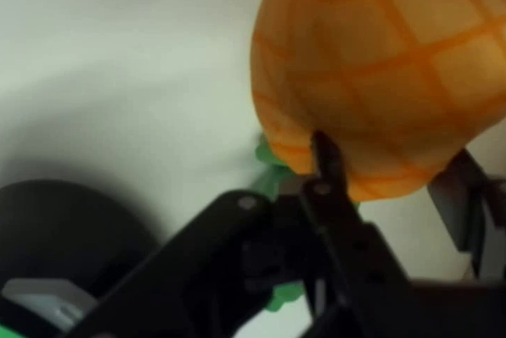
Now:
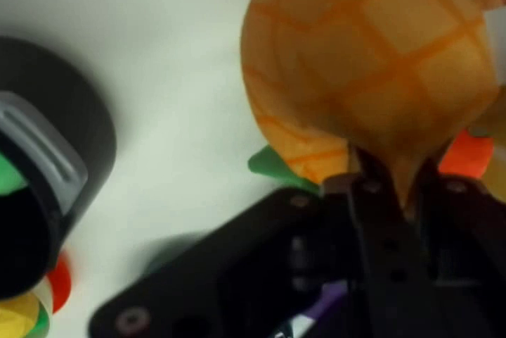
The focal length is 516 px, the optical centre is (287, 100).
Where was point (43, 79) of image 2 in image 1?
[97, 236]
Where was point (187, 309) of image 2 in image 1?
on the gripper
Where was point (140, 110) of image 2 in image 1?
hidden
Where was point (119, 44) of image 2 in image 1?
[177, 175]
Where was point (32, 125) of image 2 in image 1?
hidden
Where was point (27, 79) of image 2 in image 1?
[80, 241]
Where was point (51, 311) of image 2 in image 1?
out of view
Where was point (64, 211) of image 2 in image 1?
out of view
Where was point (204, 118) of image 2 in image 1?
hidden
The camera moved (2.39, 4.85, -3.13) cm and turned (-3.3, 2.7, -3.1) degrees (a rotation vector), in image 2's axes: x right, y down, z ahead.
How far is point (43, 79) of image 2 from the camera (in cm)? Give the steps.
Match in image 1: (97, 236)
Lens distortion: small
Without the rotation = (97, 236) rotated by (3.3, -2.7, 3.1) degrees = (65, 196)
Shift in y = 196 - 79 = 117 px
Pixels from centre = 196 - 100 = 96 px
Depth = (focal length × move down - pixels from centre × move ahead) / shift = (516 × 4.85 - 96 × (-3.13)) / 117 = (2502.6 - (-300.48)) / 117 = 2803.08 / 117 = 24.0 cm
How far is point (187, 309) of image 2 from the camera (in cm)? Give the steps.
Match in image 1: it moves with the camera, so can't triangulate
Depth by eye ≈ 8.8 cm
